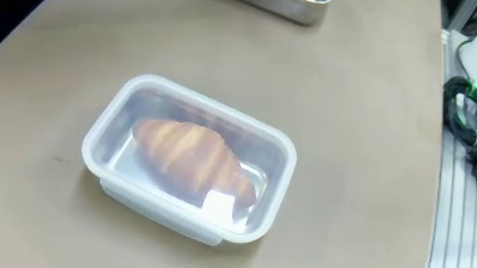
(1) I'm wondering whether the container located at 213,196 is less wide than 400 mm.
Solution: Yes
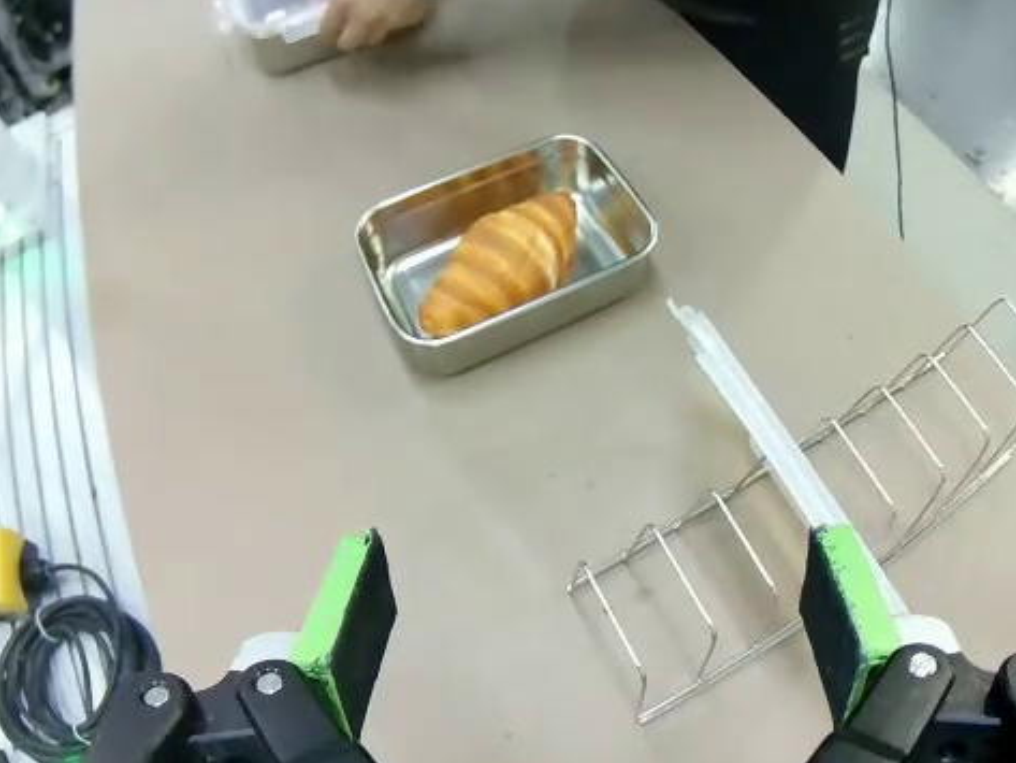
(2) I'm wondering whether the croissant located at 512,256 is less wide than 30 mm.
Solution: No
